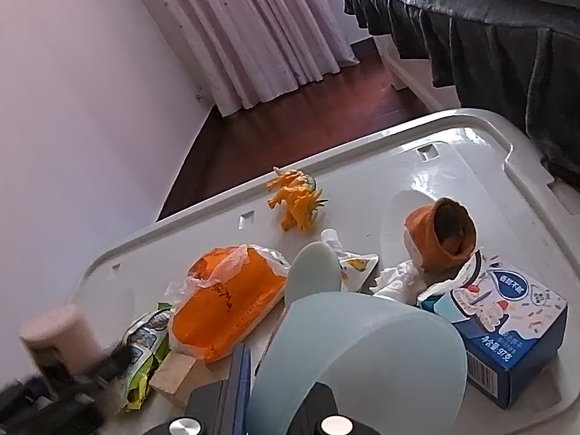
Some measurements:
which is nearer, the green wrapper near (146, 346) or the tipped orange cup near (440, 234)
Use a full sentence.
Between the tipped orange cup near (440, 234) and the green wrapper near (146, 346), the nearer to the camera turns out to be the tipped orange cup.
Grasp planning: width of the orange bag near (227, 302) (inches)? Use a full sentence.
The real width of the orange bag near (227, 302) is roughly 3.0 in.
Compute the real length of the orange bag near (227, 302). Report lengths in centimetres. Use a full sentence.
Judging from the image, the orange bag near (227, 302) is about 11.4 cm long.
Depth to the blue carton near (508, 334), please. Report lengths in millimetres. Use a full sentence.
The blue carton near (508, 334) has a depth from the camera of 161 mm.
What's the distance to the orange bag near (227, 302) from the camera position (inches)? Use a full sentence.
From the lens, the orange bag near (227, 302) is about 12.7 in away.
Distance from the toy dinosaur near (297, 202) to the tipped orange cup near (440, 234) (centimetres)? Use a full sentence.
Measured point to point, the tipped orange cup near (440, 234) and the toy dinosaur near (297, 202) are 16.1 cm apart.
